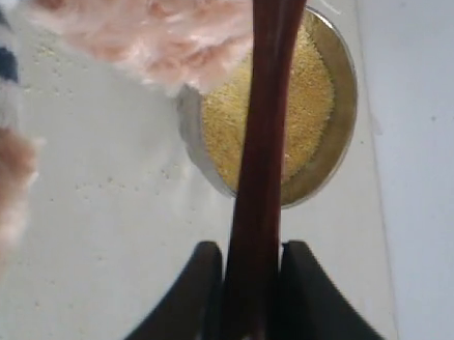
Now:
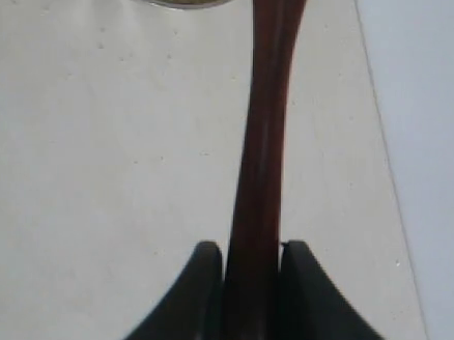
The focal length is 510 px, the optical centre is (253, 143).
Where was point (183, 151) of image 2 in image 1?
hidden
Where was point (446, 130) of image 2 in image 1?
[453, 302]
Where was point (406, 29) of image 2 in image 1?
[422, 214]
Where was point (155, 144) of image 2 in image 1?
hidden
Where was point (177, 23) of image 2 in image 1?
hidden
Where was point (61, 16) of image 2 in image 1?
[166, 199]
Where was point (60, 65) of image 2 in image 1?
[158, 237]
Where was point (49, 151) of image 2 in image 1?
[137, 308]
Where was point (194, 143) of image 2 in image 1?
hidden
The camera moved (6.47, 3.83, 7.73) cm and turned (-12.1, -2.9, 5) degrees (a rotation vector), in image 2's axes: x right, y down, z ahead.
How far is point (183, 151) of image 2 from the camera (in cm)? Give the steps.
Same point in image 1: hidden, so can't triangulate
Estimated depth ≈ 35.4 cm
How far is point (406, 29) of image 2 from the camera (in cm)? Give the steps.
Same point in image 1: (422, 214)
Lens distortion: small
With the camera's turn undone = (422, 214) rotated by (12.1, 2.9, -5) degrees = (451, 90)
Shift in y = 90 - 29 = 61 px
Pixels from centre = 90 - 143 = -53 px
Depth = (focal length · move down - pixels from centre · move ahead) / shift = (510 · 3.83 - (-53) · 7.73) / 61 = (1953.3 - (-409.69)) / 61 = 2362.99 / 61 = 38.7 cm
